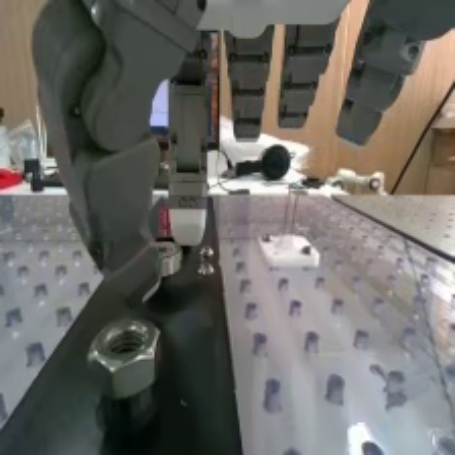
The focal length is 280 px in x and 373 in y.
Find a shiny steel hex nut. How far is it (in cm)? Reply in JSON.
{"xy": [122, 358], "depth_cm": 7.4}
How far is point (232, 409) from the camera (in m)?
0.084
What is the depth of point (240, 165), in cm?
106.2
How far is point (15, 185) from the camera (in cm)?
85.1
